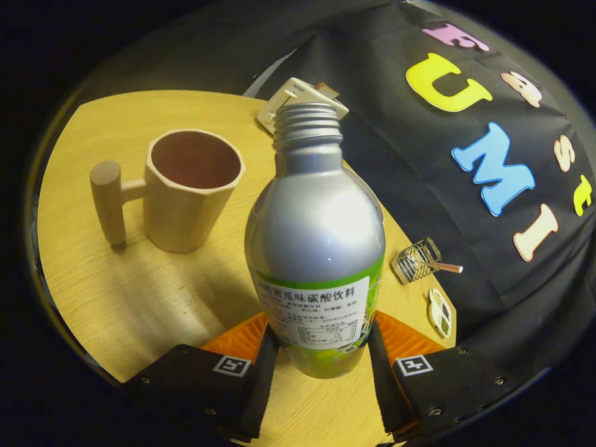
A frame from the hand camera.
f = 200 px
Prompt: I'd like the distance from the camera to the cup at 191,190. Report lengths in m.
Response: approximately 0.123 m

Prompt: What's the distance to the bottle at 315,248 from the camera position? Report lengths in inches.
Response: approximately 2.7 in

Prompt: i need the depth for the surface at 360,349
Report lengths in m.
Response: approximately 0.102 m

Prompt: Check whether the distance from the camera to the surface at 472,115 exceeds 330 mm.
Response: yep

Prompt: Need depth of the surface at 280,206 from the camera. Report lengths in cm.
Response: approximately 7.4 cm

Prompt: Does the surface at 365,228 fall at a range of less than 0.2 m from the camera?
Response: yep

